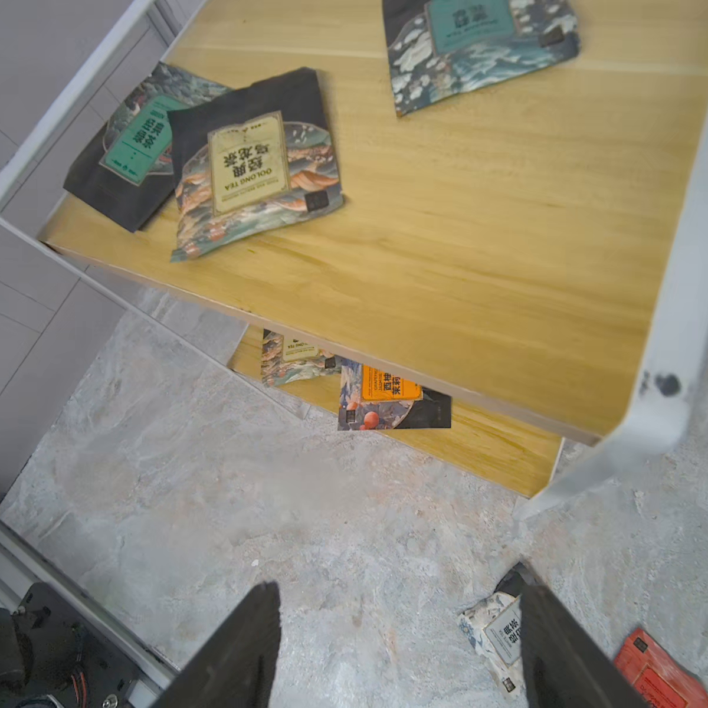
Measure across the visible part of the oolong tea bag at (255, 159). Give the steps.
Real size ≈ 7.8 cm
Edge pixels: (176, 186), (330, 135)
Apparent size = √((330 - 176)² + (186 - 135)²) = 162 px
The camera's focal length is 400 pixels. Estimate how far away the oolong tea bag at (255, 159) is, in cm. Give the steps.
Distance = focal length × real size / apparent size = 400 × 7.8 / 162 = 19.3 cm
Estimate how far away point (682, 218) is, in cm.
10.4
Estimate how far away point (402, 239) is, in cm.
15.3
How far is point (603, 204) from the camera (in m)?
0.137
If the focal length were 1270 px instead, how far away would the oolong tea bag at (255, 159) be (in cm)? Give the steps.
Distance = focal length × real size / apparent size = 1270 × 7.8 / 162 = 61.1 cm
